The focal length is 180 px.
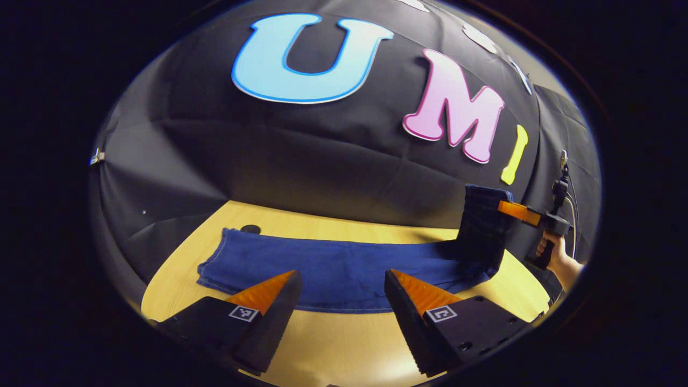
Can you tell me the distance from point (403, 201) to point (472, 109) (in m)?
0.38

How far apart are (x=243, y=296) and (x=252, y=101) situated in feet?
1.22

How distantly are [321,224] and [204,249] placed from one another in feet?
1.08

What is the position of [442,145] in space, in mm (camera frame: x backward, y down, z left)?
(-374, -150, -255)

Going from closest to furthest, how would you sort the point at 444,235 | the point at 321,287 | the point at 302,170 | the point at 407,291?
the point at 407,291 → the point at 321,287 → the point at 302,170 → the point at 444,235

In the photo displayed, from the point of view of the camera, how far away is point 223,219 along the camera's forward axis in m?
0.39

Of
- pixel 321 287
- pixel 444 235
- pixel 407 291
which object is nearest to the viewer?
pixel 407 291

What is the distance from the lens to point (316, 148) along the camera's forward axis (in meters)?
0.36

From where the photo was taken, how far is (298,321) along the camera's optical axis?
0.21 metres

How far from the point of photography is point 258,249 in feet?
1.04

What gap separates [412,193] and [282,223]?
1.246 ft

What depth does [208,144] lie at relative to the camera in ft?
1.02

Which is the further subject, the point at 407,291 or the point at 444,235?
the point at 444,235

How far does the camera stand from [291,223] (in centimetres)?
45.7

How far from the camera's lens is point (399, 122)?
1.091 feet

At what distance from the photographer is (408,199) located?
481 mm

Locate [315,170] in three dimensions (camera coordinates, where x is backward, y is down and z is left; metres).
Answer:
(-0.399, -0.070, 0.066)

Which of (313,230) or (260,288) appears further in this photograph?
(313,230)

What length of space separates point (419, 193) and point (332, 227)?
277mm

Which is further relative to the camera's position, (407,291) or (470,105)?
(470,105)

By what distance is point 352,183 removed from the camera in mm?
432

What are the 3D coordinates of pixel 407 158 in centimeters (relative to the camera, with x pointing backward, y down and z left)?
(-39.1, -10.5, -15.5)

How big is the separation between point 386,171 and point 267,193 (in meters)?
0.33
